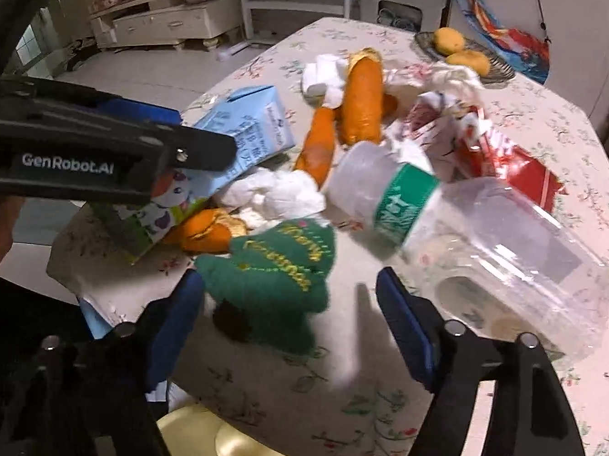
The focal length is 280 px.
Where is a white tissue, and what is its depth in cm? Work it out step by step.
Pixel: (266, 197)
Opposite edges: (227, 207), (315, 183)
Span in pixels = √((315 − 227)² + (207 − 183)²) = 91 px
Real span ≈ 5.0 cm
Depth = focal length × real span ÷ span in pixels = 280 × 5.0 ÷ 91 = 15.4 cm
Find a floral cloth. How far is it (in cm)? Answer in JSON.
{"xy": [345, 408], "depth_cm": 9.4}
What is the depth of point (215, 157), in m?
0.118
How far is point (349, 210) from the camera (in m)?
0.138
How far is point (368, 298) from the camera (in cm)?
12.9
